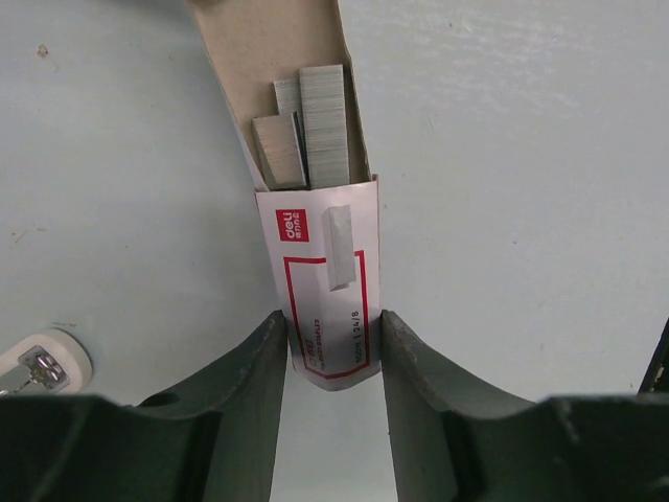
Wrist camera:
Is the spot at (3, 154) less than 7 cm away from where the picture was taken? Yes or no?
no
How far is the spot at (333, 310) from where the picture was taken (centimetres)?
13.4 cm
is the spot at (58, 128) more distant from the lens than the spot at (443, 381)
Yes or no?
yes
